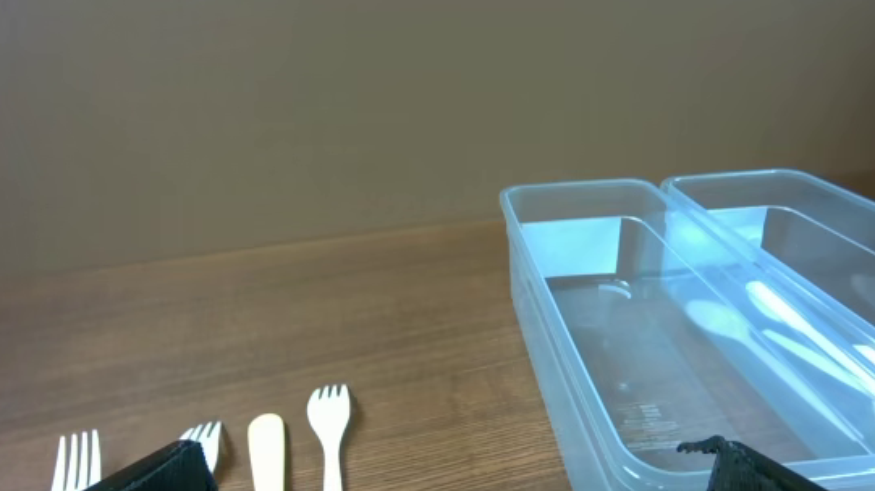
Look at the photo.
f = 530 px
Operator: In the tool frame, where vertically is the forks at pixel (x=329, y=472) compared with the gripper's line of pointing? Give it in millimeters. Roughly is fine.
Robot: 168 mm down
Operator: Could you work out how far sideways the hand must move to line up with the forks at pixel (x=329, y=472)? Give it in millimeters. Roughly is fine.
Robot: 78 mm to the left
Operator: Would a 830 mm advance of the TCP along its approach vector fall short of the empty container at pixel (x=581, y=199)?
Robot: no
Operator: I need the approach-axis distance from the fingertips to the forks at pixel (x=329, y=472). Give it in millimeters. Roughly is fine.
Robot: ~159 mm
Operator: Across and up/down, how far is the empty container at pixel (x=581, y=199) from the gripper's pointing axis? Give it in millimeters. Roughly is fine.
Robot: 103 mm to the right and 64 mm down
